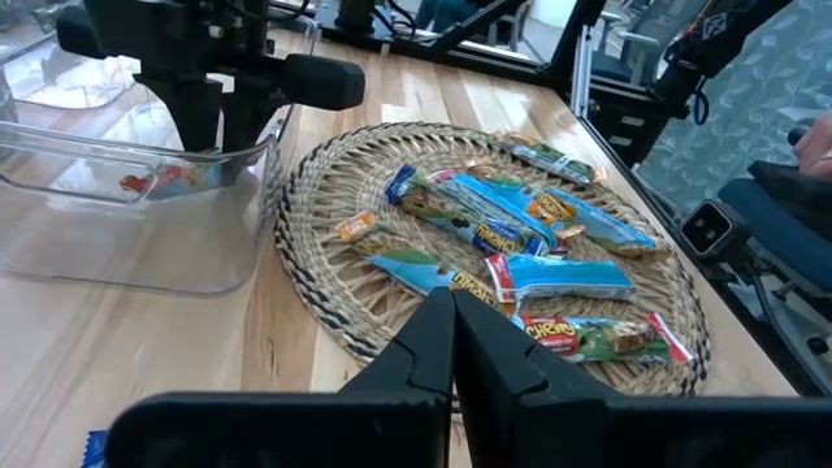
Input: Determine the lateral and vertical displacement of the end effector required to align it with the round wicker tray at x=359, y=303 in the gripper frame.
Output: left: 1.8 inches / down: 2.7 inches
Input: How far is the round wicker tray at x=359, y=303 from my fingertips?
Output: roughly 6.0 inches
